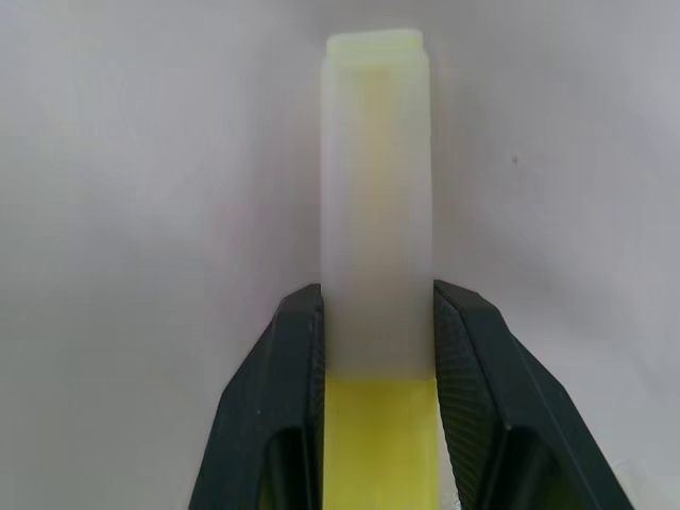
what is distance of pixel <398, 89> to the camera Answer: 87 millimeters
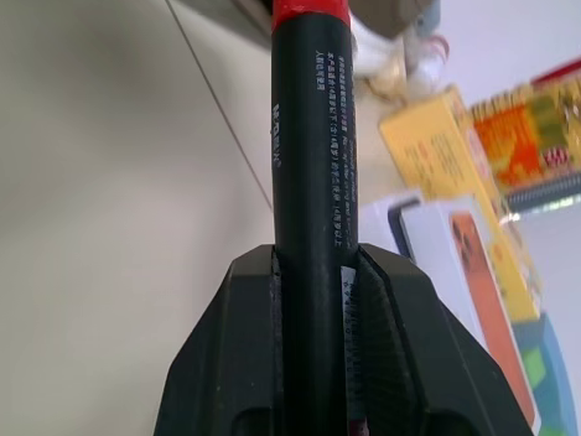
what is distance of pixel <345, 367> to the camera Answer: 84 millimeters
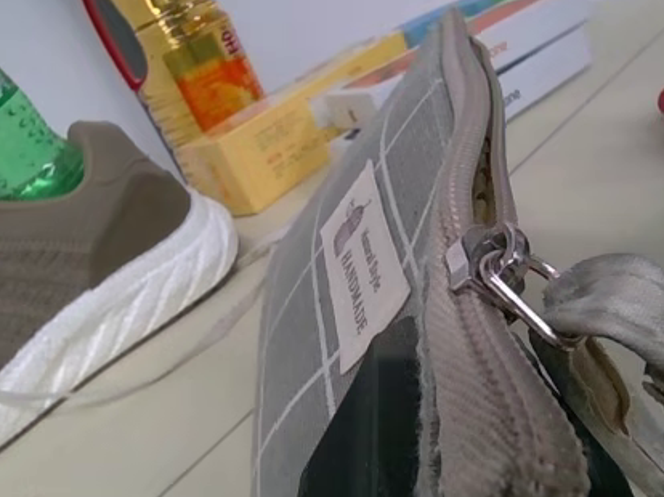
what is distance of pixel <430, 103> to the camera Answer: 139 millimeters
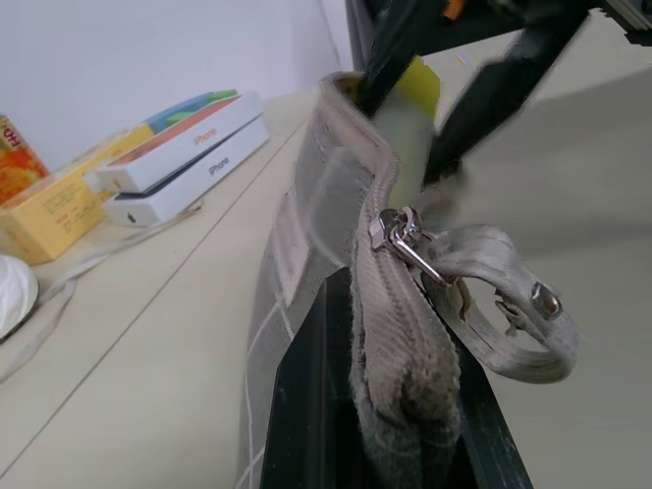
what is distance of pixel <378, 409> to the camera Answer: 55 millimeters
